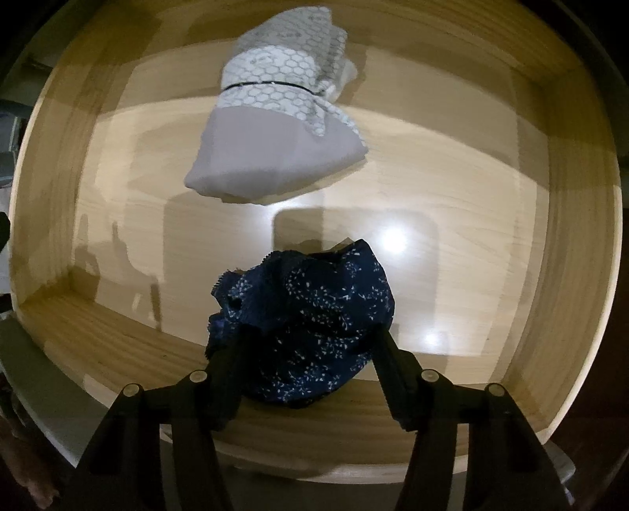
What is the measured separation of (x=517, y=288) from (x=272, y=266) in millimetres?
183

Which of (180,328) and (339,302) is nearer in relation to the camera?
(339,302)

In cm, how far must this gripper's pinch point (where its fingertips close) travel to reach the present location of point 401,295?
6.1

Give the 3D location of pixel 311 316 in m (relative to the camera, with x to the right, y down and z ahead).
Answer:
(-0.001, 0.021, 0.102)

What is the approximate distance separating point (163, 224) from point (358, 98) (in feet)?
0.522

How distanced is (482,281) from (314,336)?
12.8 cm

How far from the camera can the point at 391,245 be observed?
0.142 m

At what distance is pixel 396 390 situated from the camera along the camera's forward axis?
7.3 cm

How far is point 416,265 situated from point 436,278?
0.058 feet

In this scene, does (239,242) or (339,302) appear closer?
(339,302)

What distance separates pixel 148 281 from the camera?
0.509 ft

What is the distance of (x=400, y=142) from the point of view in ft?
0.435

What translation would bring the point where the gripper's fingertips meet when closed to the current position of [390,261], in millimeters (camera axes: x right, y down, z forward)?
(46, -40, 14)

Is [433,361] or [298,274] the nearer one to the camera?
[298,274]

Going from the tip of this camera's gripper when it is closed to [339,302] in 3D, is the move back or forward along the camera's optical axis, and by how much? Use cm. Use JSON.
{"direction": "back", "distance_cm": 2.8}

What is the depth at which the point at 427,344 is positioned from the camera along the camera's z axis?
15.2 cm

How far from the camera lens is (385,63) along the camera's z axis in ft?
0.399

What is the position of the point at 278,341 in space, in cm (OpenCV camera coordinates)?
(-1.6, 3.3, 10.2)

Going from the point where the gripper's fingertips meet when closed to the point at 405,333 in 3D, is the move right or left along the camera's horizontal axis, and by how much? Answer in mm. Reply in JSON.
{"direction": "right", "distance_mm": 61}

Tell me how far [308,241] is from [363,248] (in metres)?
0.044

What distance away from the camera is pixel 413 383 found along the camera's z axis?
0.072 meters

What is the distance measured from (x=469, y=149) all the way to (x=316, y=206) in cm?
11.9

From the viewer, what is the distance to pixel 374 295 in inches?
4.21

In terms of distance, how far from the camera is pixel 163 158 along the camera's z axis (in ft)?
0.460

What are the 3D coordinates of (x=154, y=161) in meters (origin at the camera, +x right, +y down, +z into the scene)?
(-0.120, -0.079, 0.141)
